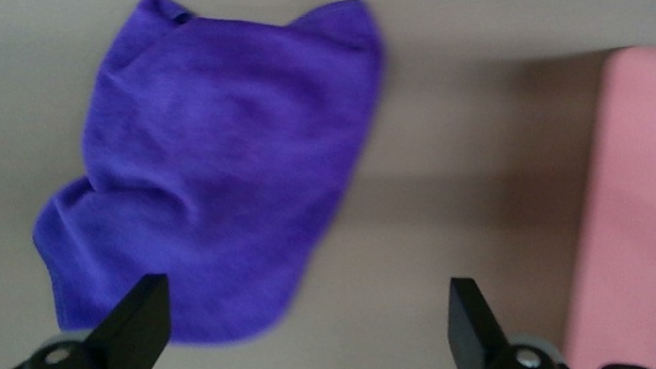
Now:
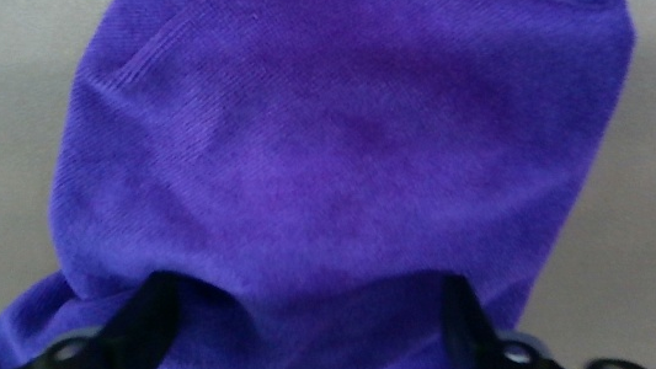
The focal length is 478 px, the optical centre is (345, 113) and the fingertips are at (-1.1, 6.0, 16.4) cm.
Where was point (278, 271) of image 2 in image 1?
[202, 174]
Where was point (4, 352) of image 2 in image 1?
[55, 217]
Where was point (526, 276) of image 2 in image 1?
[335, 184]
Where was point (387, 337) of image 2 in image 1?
[261, 214]
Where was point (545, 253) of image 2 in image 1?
[345, 173]
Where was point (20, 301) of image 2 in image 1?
[62, 190]
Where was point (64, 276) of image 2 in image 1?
[87, 177]
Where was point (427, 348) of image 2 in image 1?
[283, 221]
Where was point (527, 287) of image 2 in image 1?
[337, 193]
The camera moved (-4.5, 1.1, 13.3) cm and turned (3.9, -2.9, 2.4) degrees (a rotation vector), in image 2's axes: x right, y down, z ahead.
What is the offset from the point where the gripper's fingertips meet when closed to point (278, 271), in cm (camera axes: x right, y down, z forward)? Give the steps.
In image 1: (202, 174)
Lens distortion: small
With the camera's turn undone = (202, 174) rotated by (-3.9, 2.9, -2.4) degrees = (230, 212)
Disparity in y = 212 - 271 = -59 px
Pixels from centre = 212 - 113 = 99 px
Depth = (focal length × move down - pixels from centre × move ahead) / disparity = (478 × 1.1 - 99 × 13.3) / (-59) = (525.8 - 1316.7) / (-59) = -790.9 / (-59) = 13.4 cm
Right of the camera = (x - centre x) × depth / focal length = (278 - 345) × 13.4 / 478 = -1.9 cm
Down from the camera = (y - centre y) × depth / focal length = (271 - 113) × 13.4 / 478 = 4.4 cm
Offset = (right, down, depth) - fingertips = (-1.9, 4.4, 13.4) - (-1.1, 6.0, 16.4) = (-0.8, -1.6, -3.0) cm
Would the fingertips close on that exact spot? no
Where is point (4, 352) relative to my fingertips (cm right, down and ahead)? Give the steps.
In image 1: (55, 217)
Lens distortion: small
With the camera's turn undone = (55, 217) rotated by (-3.9, 2.9, -2.4) degrees = (88, 260)
Disparity in y = 260 - 352 = -92 px
Pixels from centre = 260 - 113 = 147 px
Depth = (focal length × move down - pixels from centre × move ahead) / disparity = (478 × 1.1 - 147 × 13.3) / (-92) = (525.8 - 1955.1) / (-92) = -1429.3 / (-92) = 15.5 cm
Right of the camera ≈ -11.2 cm
Down from the camera ≈ 7.8 cm
Offset = (right, down, depth) - fingertips = (-11.2, 7.8, 15.5) - (-1.1, 6.0, 16.4) = (-10.1, 1.8, -0.9) cm
Would the fingertips close on that exact spot? no
